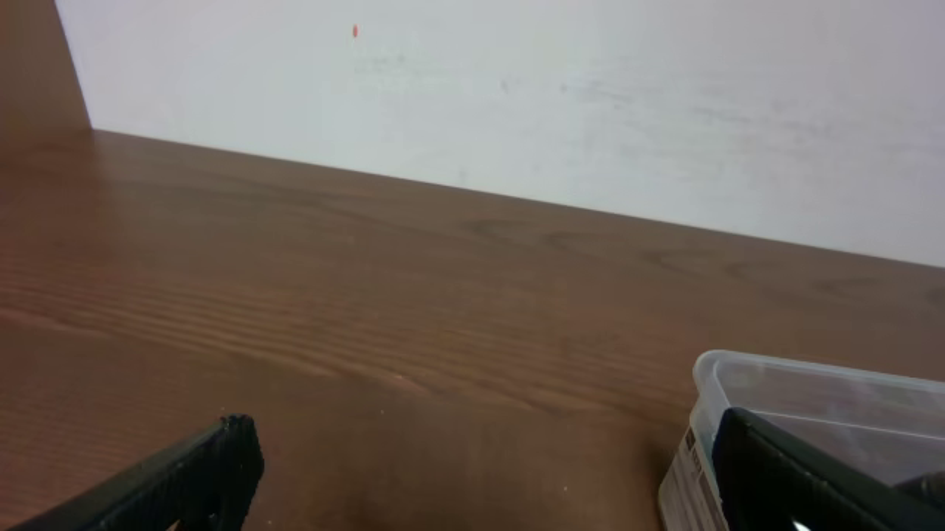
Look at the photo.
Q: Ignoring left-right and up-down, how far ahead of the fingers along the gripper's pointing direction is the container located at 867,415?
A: 117 millimetres
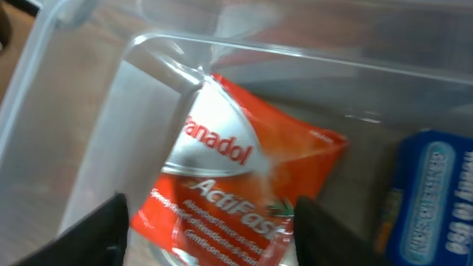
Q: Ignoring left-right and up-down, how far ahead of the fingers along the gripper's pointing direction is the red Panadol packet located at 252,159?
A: 22 millimetres
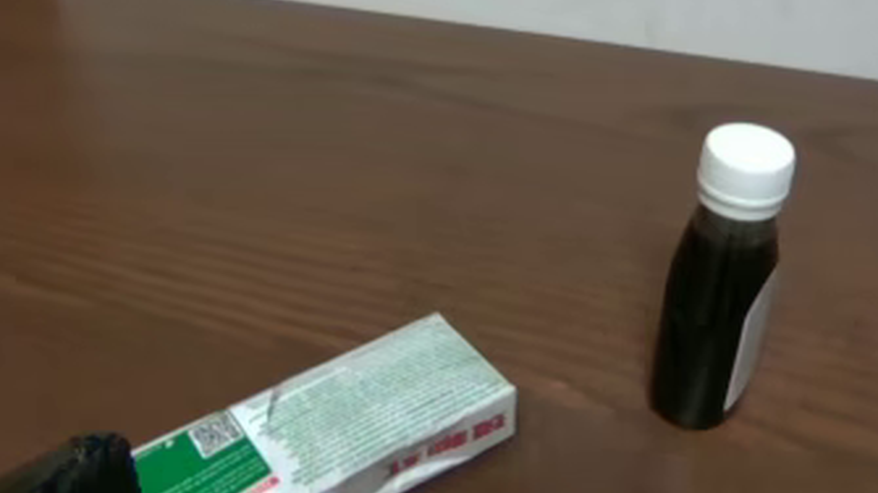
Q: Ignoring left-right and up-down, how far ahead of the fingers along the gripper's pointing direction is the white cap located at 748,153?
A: 175 millimetres
